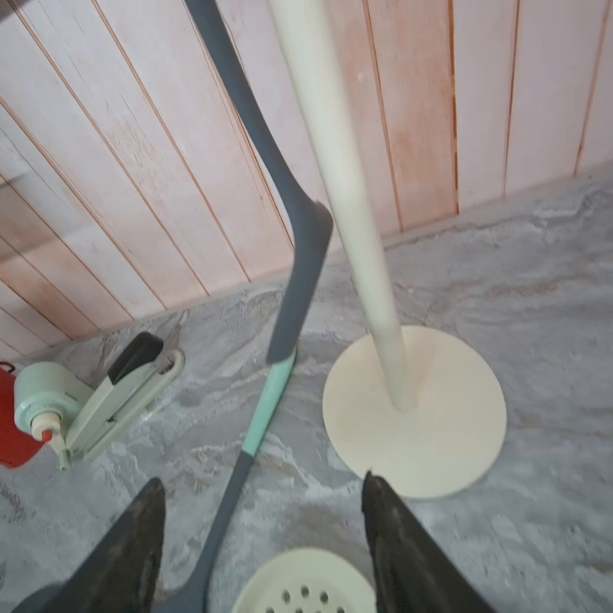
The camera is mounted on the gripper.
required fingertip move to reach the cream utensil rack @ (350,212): right by 3cm / up by 5cm / forward by 9cm
